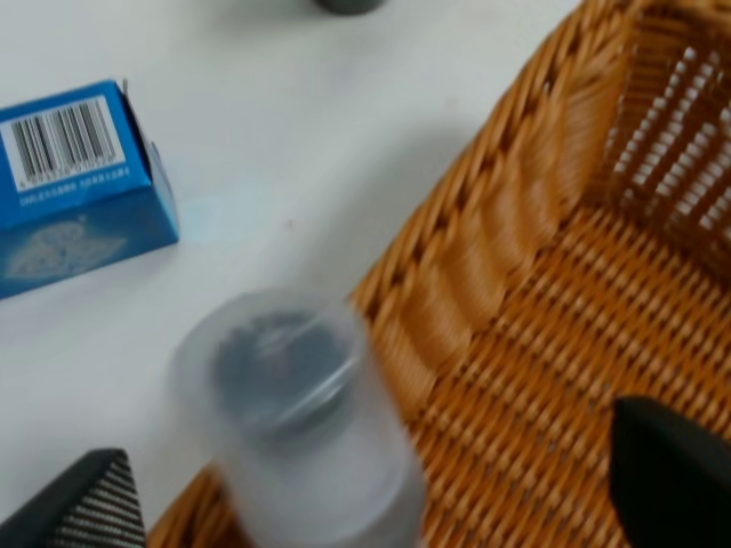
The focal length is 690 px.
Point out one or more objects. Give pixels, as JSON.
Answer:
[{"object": "bottle", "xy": [377, 492]}]

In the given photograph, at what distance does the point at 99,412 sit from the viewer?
279 mm

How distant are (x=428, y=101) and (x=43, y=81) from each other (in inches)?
7.12

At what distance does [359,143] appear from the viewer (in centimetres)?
33.5

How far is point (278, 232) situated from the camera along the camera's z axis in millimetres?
314

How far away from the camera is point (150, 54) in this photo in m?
0.333

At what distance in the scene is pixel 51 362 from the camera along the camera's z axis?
282 mm

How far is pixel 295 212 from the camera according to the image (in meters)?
0.318

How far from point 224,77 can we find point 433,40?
0.356 ft

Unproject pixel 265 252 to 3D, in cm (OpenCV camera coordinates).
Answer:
(-4.7, -1.1, 31.0)

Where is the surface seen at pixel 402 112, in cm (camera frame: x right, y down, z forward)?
(1.6, -8.1, 34.4)

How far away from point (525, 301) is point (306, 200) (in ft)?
0.360

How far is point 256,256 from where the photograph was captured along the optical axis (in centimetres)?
30.9

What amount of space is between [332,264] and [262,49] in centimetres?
11.6

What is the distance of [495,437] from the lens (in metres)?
0.284
